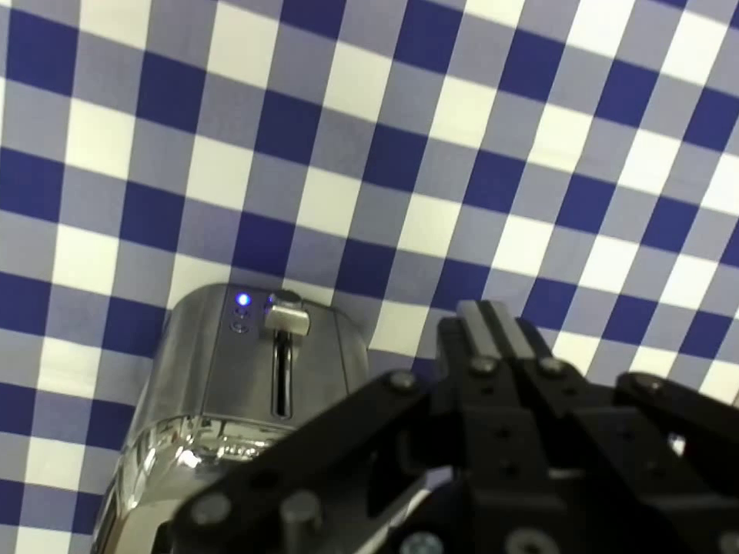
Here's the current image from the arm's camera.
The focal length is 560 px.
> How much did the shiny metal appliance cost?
Can't tell from the photo.
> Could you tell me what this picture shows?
A black robot gripper hovers over a checkered cloth, next to a shiny metal appliance that looks like a toaster with a lever and a small glowing light.
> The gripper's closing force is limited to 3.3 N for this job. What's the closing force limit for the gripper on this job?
The closing force limit is 3.3 N.
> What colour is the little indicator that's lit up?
Blue.
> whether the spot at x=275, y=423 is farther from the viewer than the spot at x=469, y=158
Nope.
